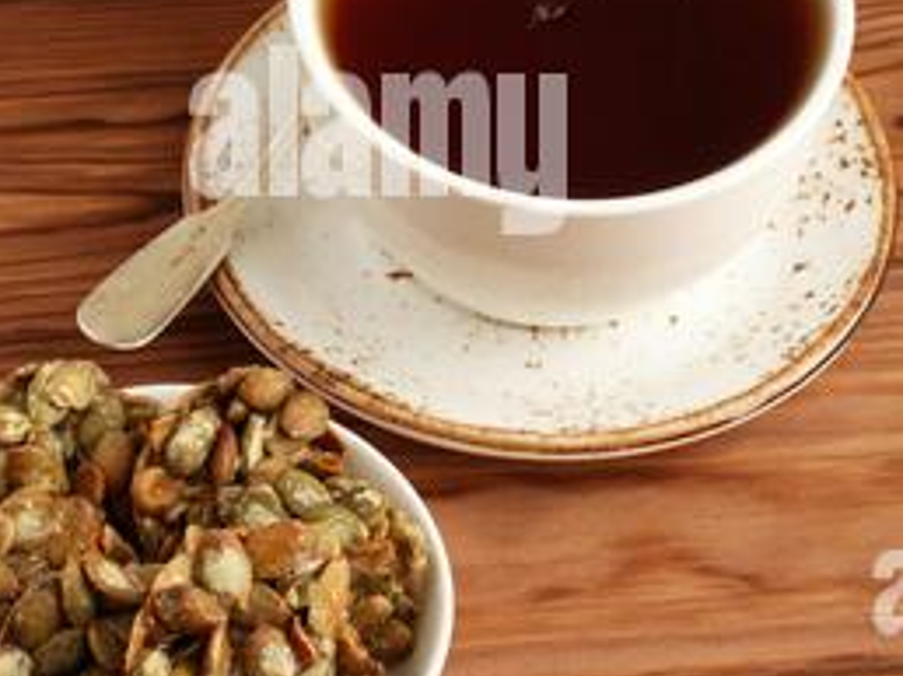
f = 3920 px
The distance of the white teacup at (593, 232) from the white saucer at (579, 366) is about 4.4 cm.
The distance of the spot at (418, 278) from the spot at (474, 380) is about 2.8 cm.
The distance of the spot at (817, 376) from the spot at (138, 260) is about 14.5 cm.
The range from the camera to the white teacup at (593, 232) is 76.9 cm.
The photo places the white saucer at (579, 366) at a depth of 80.3 cm.
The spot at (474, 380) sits 80.1 cm from the camera.
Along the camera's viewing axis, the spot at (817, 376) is 81.4 cm out.
